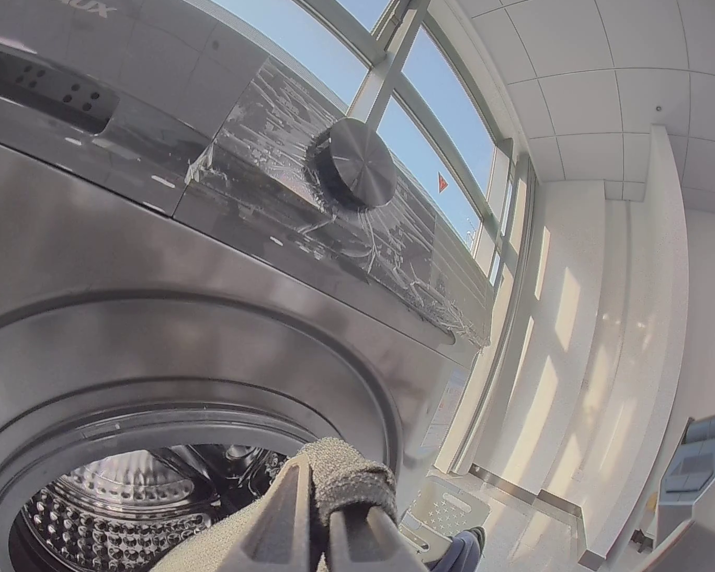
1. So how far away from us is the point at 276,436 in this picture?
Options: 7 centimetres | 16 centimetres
16 centimetres
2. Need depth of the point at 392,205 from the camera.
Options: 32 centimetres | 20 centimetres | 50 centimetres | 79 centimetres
20 centimetres
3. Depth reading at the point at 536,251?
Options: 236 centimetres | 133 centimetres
236 centimetres
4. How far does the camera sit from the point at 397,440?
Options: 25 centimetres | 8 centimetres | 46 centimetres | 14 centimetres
25 centimetres
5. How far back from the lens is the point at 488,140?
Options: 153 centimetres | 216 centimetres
216 centimetres
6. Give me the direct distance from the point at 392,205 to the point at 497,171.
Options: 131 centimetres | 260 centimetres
260 centimetres
